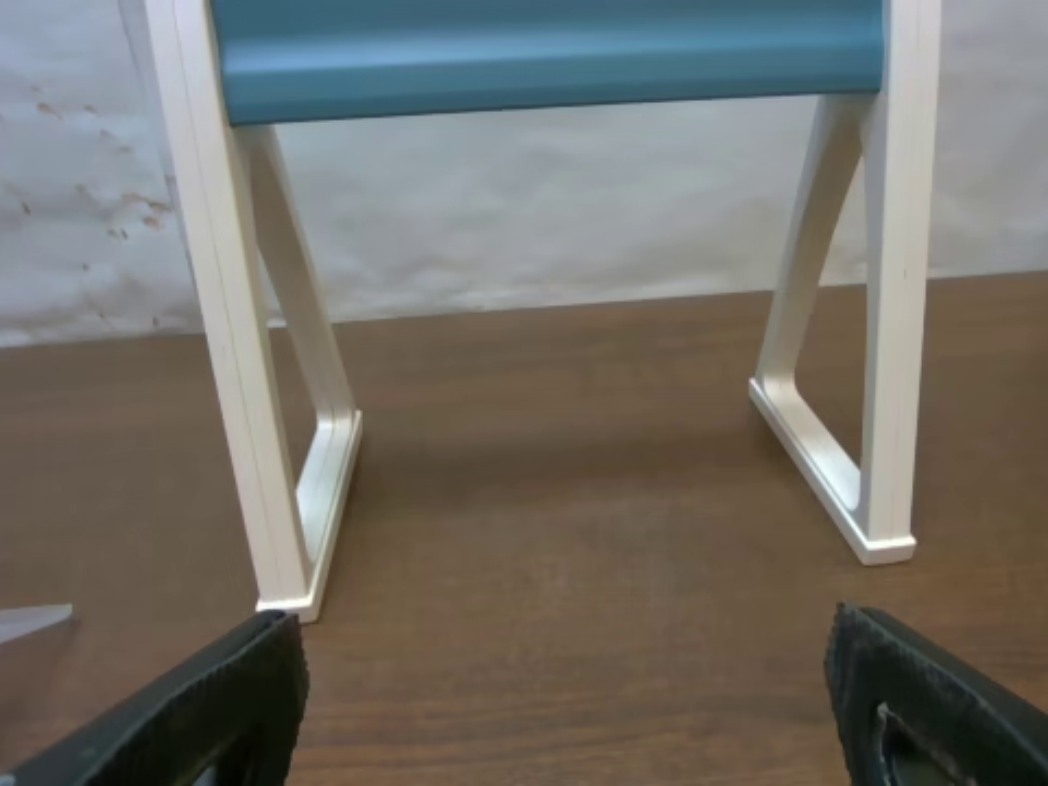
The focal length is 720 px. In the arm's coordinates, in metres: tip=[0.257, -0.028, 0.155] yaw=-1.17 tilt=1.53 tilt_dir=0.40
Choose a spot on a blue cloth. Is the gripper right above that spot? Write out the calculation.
Blue cloth: pixel (326, 57)
Going straight down, the gripper lands: below the picture
Offset right in the picture: about -0.095 m
Offset up in the picture: about 0.231 m
Picture right, in the arm's axes = (cos(yaw), sin(yaw)) = (cos(-1.17), sin(-1.17)) = (0.390, -0.921)
Picture up, in the arm's axes = (-sin(yaw), cos(yaw)) = (0.921, 0.390)
Move = offset right * picture right + offset up * picture up = -0.095 * (0.390, -0.921) + 0.231 * (0.921, 0.390) = (0.176, 0.178) m
Goal = tip + move = (0.257, -0.028) + (0.176, 0.178) = (0.433, 0.150) m
Length of the move = sqrt(0.176^2 + 0.178^2) = 0.250 m
Lined up (within 0.02 m)? 0.250 >= 0.02, so no
